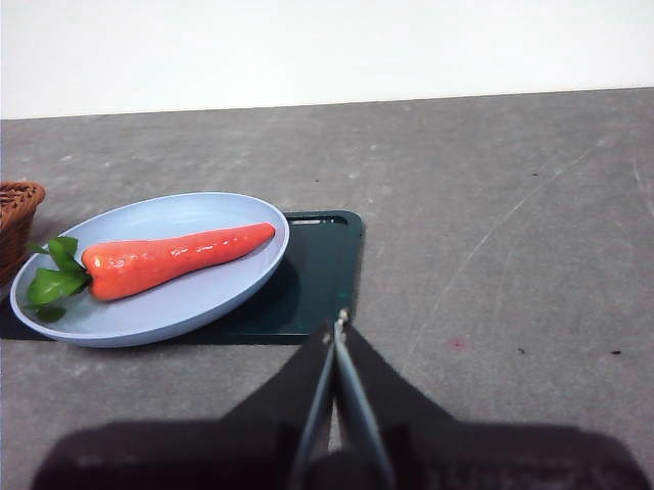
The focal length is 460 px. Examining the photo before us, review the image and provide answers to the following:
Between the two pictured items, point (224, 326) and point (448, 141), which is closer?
point (224, 326)

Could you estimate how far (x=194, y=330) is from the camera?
1.023 ft

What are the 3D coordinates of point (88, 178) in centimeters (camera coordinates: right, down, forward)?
(-30.5, -8.1, 57.2)

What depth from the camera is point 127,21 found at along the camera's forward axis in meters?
0.72

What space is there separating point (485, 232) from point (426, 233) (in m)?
0.05

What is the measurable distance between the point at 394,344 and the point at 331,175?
0.27 meters

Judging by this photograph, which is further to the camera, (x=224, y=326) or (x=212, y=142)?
(x=212, y=142)

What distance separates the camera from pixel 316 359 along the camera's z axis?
102 mm

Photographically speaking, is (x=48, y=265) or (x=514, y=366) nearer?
(x=514, y=366)

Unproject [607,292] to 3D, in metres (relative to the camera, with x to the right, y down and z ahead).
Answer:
(0.185, 0.033, 0.315)

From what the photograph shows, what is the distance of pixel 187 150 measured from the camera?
2.056 ft

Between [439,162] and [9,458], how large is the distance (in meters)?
0.45

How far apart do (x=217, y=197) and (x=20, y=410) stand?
223 mm

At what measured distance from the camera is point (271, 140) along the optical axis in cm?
62.9

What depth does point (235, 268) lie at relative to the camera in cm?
36.2

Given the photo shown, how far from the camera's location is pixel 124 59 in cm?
75.3

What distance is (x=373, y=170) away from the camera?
518 millimetres

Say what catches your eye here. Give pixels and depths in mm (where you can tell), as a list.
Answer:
- dark flat board (317, 275): 355 mm
- shallow pale blue plate (221, 295)
- grey counter (491, 205): 427 mm
